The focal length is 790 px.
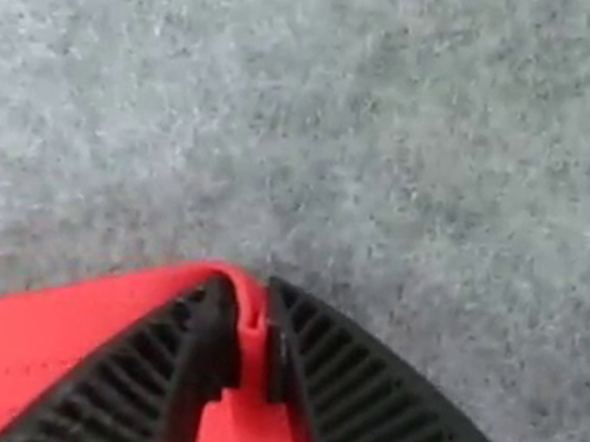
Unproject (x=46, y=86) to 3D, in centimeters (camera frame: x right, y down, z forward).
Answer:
(-4.3, -2.3, 13.5)

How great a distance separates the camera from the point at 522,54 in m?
0.135

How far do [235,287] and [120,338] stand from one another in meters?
0.027

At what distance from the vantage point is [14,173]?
13.6 centimetres

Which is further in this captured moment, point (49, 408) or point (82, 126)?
point (82, 126)

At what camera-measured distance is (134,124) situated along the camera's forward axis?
136mm

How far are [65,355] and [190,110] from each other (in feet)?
0.151

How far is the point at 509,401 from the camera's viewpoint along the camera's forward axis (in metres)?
0.140

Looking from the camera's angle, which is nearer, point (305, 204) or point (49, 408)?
point (49, 408)

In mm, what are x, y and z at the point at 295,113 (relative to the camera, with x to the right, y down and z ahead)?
(0, -18, 136)

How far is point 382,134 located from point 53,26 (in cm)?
5.9

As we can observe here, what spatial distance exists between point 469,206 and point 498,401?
0.035 meters

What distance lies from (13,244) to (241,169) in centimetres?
4.2

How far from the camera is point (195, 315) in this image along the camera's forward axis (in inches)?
4.67

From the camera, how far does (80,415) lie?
97mm

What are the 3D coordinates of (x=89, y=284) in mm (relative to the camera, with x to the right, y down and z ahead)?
(-34, 11, 133)

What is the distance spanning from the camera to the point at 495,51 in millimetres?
135

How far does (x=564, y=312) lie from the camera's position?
139 mm

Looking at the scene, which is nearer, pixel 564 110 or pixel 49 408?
pixel 49 408

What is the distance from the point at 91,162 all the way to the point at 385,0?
5.8cm

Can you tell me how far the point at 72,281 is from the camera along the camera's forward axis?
0.138 m
